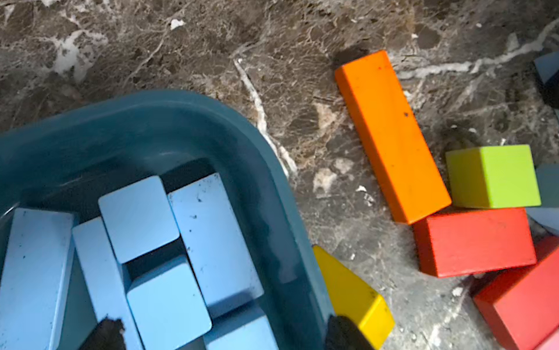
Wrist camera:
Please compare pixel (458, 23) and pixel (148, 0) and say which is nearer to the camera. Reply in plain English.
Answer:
Pixel (148, 0) is nearer the lens.
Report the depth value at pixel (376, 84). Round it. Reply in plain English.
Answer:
Its depth is about 23 centimetres.
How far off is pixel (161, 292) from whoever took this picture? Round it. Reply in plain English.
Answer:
Pixel (161, 292) sits about 18 centimetres away.
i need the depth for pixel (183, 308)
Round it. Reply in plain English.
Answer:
Approximately 18 centimetres.
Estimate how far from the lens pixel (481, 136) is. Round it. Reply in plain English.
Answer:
26 centimetres from the camera.
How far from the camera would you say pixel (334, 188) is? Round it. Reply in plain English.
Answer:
That's 24 centimetres.
